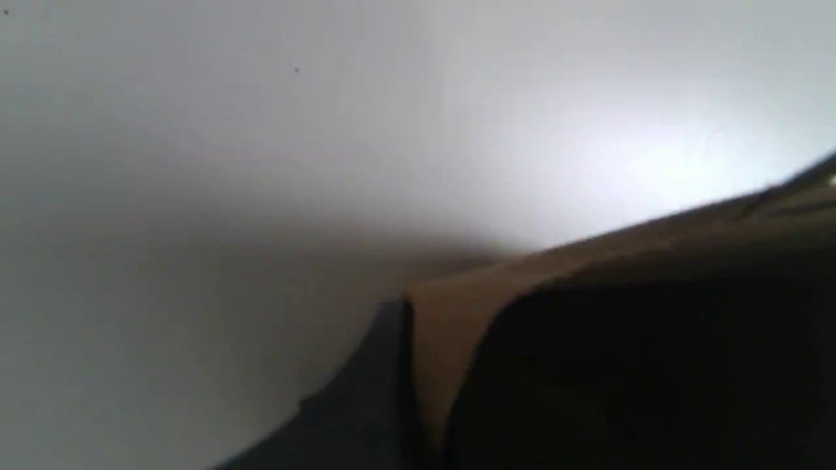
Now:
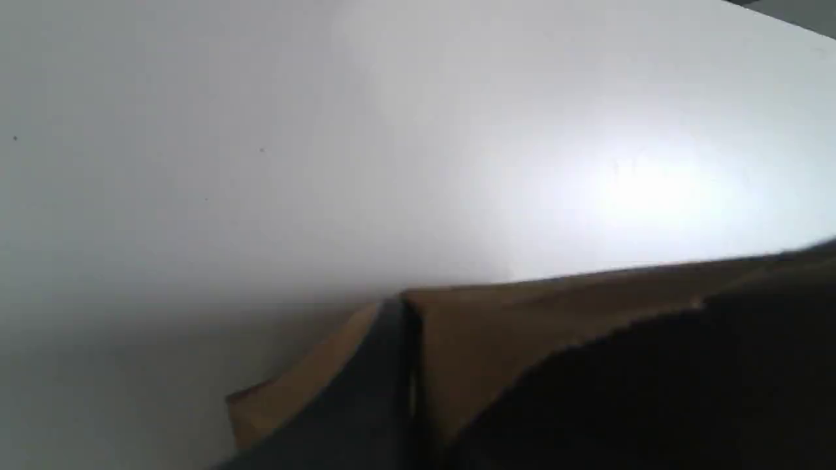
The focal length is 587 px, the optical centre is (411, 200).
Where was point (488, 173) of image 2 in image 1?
[545, 134]
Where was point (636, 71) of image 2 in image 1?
[729, 39]
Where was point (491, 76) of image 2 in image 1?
[567, 20]
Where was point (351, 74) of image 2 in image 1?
out of view
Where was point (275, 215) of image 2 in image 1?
[296, 149]
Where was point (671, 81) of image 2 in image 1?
[764, 56]
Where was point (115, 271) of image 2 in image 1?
[102, 191]
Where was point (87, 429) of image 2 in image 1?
[52, 369]
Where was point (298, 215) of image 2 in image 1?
[324, 153]
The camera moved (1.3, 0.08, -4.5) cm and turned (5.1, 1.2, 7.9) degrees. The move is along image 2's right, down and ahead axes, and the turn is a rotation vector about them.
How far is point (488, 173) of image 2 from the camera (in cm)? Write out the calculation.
Match in image 1: (545, 134)
Lens distortion: small
With the camera's turn undone = (545, 134) rotated by (-5.1, -1.2, -7.9) degrees = (525, 170)
Disparity in x = 525 − 488 = 37 px
Pixels from centre = 525 − 411 = 114 px
Depth = (focal length × move right − pixels from centre × move ahead) / disparity = (587 × 1.3 − 114 × (-4.5)) / 37 = (763.1 − (-513)) / 37 = 1276.1 / 37 = 34.5 cm
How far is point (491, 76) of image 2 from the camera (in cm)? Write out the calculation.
Match in image 1: (567, 20)
Lens distortion: small
With the camera's turn undone = (567, 20) rotated by (-5.1, -1.2, -7.9) degrees = (528, 58)
Disparity in x = 528 − 491 = 37 px
Pixels from centre = 528 − 411 = 117 px
Depth = (focal length × move right − pixels from centre × move ahead) / disparity = (587 × 1.3 − 117 × (-4.5)) / 37 = (763.1 − (-526.5)) / 37 = 1289.6 / 37 = 34.9 cm
